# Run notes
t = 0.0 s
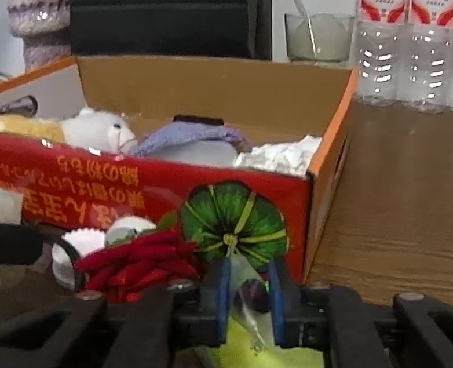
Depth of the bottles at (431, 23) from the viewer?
43.9 cm

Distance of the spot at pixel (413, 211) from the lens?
29.9 cm

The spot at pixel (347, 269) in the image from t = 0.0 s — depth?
24.6 cm

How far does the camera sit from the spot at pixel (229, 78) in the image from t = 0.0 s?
43.3 cm

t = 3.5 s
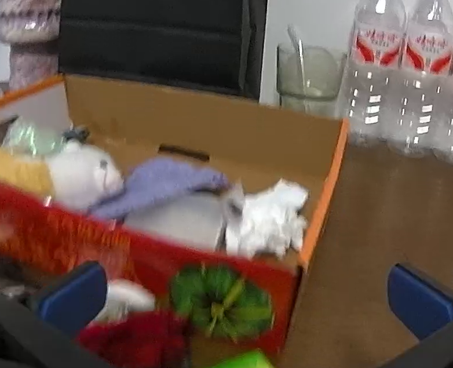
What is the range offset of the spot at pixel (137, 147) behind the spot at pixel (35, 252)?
21.1 cm

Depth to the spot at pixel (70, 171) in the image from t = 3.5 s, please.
32.4 cm

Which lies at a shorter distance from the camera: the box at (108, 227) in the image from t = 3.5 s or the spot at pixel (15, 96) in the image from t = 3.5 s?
the box at (108, 227) in the image from t = 3.5 s

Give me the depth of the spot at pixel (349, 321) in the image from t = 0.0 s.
8.0 cm

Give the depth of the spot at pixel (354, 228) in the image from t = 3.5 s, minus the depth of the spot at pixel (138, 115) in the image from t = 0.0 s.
-12.7 cm

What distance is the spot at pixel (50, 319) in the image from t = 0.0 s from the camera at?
8.1 cm

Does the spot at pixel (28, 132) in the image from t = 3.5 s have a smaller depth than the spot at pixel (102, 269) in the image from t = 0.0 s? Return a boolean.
false

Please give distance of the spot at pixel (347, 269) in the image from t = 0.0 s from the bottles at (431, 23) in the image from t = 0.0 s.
34.9 cm

